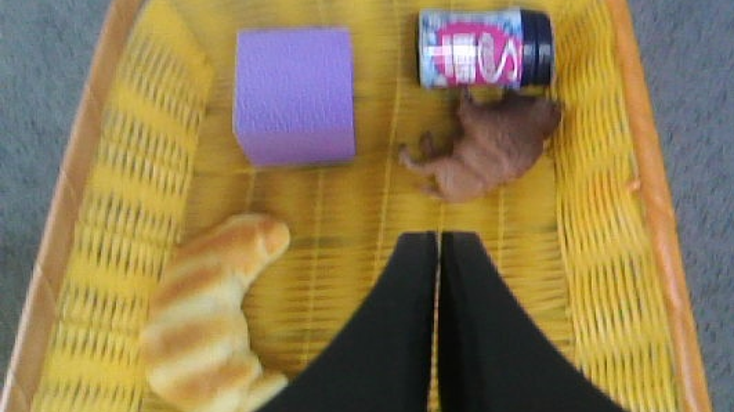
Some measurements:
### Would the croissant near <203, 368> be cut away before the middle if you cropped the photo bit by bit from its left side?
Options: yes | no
yes

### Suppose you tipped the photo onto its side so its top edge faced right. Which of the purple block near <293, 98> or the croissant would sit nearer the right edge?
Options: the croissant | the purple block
the purple block

